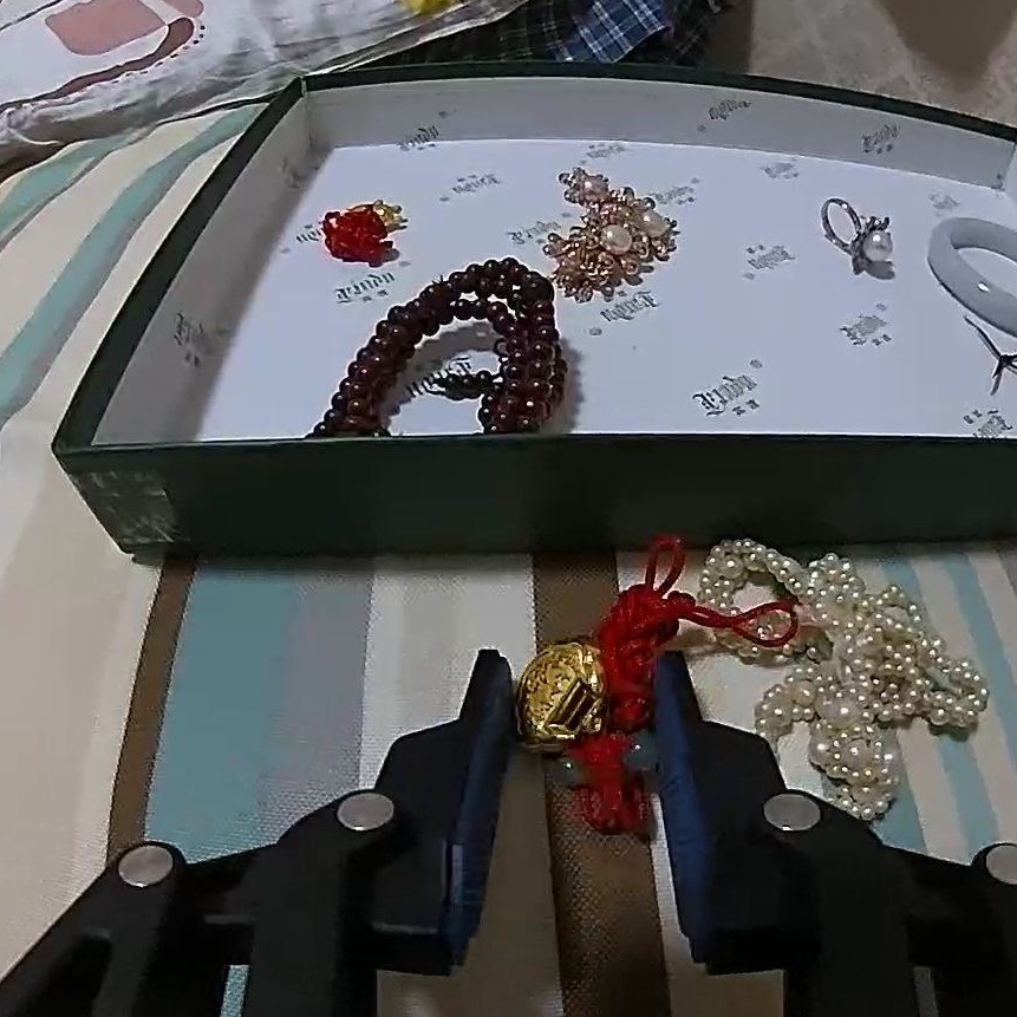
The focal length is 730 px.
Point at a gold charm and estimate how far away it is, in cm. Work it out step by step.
Location: (562, 693)
Edge pixels: (556, 643), (566, 749)
Apparent size = sqrt((566 - 556)^2 + (749 - 643)^2) = 106 px
Real size ≈ 1.9 cm
Distance from the camera = focal length * real size / apparent size = 730 * 1.9 / 106 = 13.1 cm
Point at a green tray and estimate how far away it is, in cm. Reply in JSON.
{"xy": [702, 502], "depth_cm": 13.5}
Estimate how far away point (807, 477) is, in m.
0.131
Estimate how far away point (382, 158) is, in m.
0.259
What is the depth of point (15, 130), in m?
0.326
